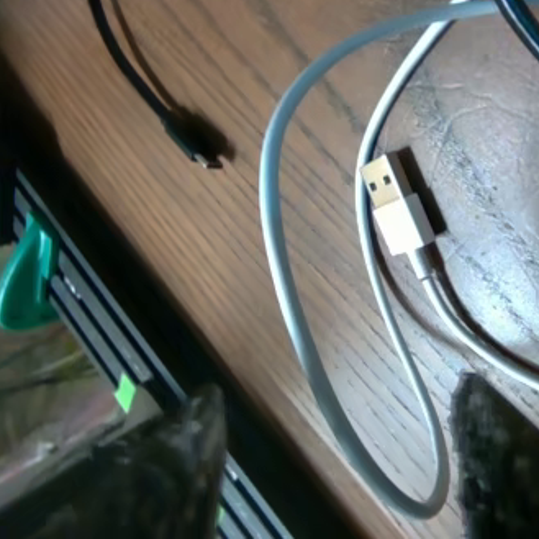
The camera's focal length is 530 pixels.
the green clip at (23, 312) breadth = 2.5 cm
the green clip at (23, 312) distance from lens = 28.2 cm
